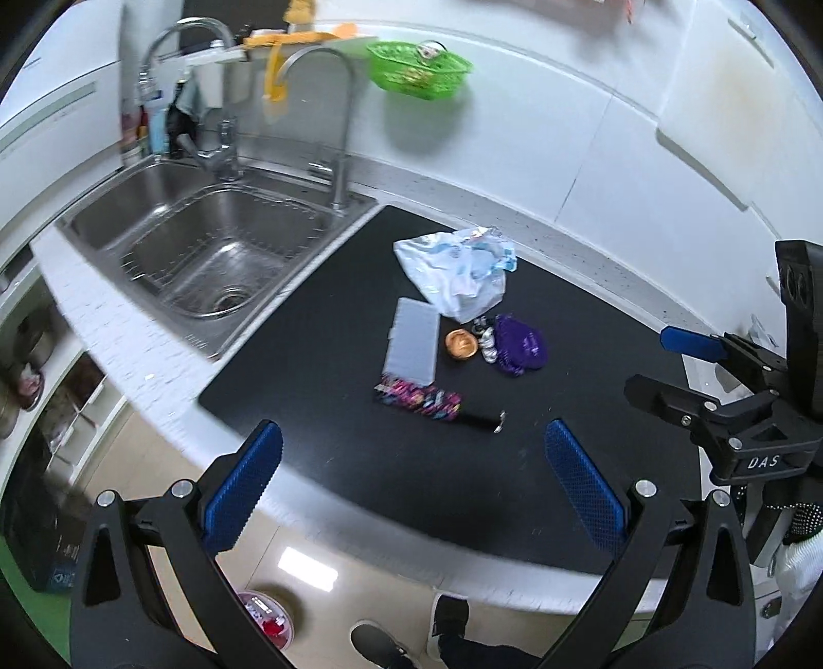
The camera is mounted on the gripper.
Edge to edge, the plastic bag at [458, 270] spans 13.4 centimeters.
The purple pouch at [521, 347] has a depth from the camera of 36.6 centimeters.
As the crow flies, the plastic bag at [458, 270] to the purple pouch at [521, 347] is 12.0 centimeters.
The plastic bag at [458, 270] lies at roughly 37.1 centimeters from the camera.
